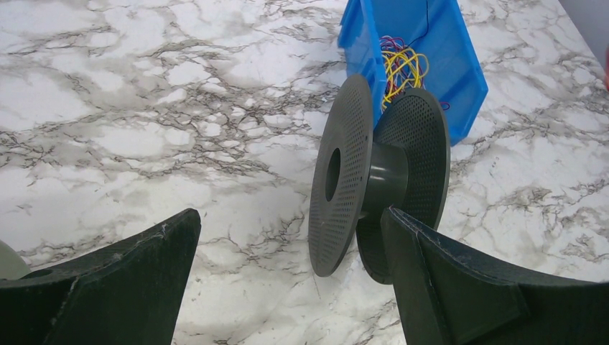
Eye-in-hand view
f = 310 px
[request] i need the depth for the point at (349, 283)
[reply] 378 millimeters
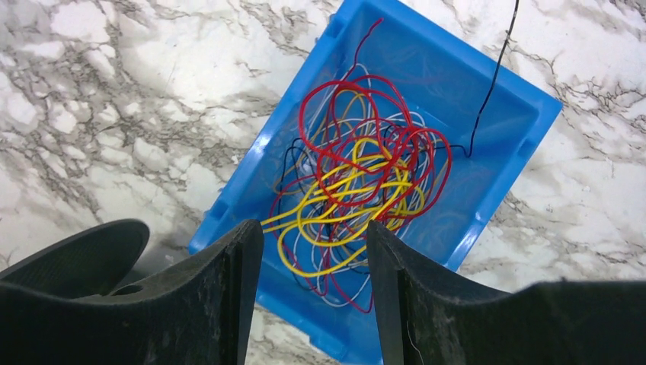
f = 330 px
[request] i need the depth for the point at (423, 221)
[reply] 275 millimeters
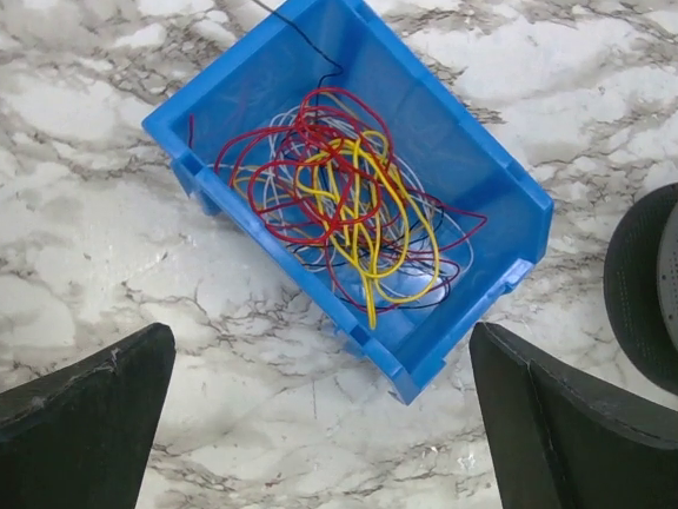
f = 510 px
[request] i need the depth for the point at (305, 400)
[reply] 390 millimeters
